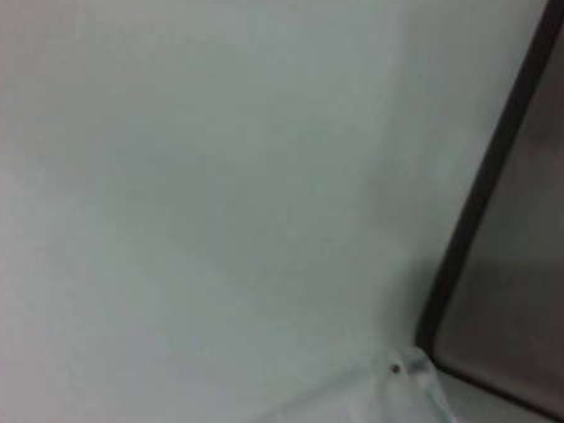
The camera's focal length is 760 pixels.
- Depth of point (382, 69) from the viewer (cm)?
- About 23.7 cm
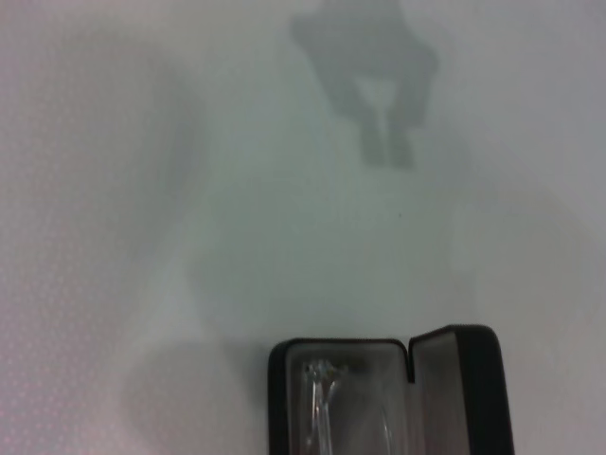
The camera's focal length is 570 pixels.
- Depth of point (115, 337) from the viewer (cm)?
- About 22.2 cm
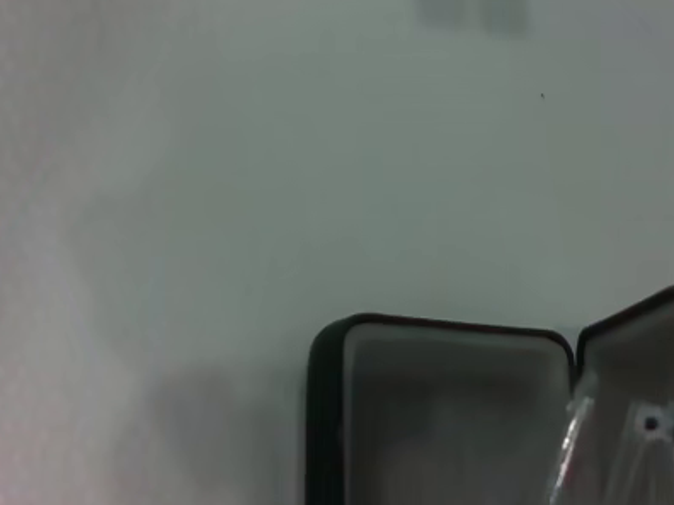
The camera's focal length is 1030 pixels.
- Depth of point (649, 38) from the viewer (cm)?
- About 31.0 cm
